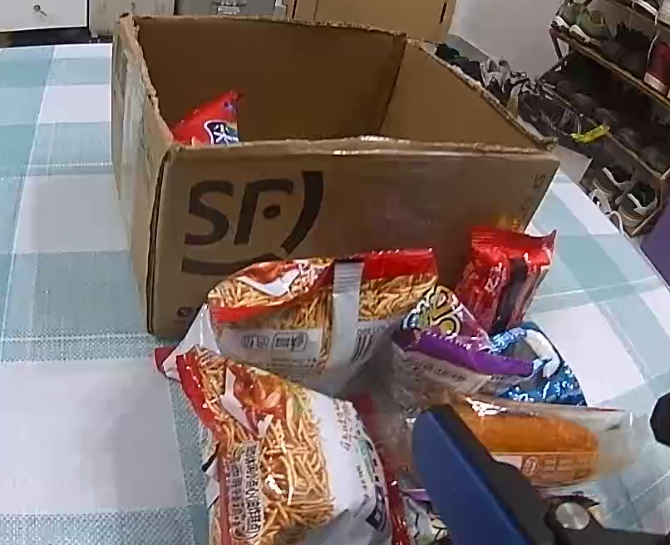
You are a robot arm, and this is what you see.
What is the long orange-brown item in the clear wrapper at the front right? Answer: It looks like a packaged bread roll or sausage-shaped snack.
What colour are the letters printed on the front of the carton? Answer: The letters are dark, close to black.
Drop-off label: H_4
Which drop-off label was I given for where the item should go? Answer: The drop-off label is H_4.
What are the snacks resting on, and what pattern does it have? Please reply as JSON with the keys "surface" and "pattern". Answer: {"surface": "table covered with a cloth", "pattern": "checked"}
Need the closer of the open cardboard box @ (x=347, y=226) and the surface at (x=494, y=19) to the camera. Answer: open cardboard box @ (x=347, y=226)
